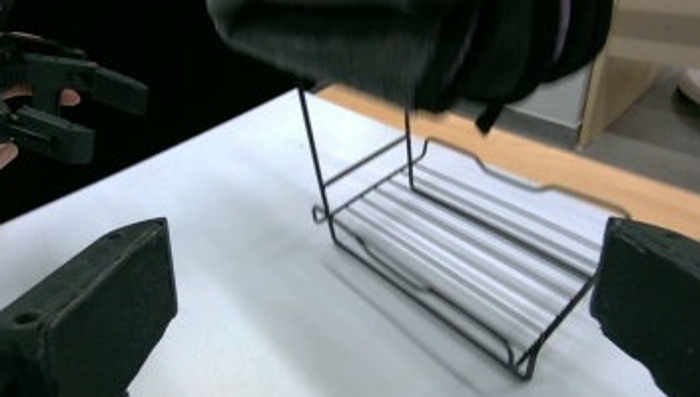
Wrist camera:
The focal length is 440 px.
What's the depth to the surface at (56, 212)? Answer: Approx. 0.508 meters.
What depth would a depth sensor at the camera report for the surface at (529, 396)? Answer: Approx. 0.268 meters.
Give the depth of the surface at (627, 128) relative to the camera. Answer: Approx. 1.567 meters.
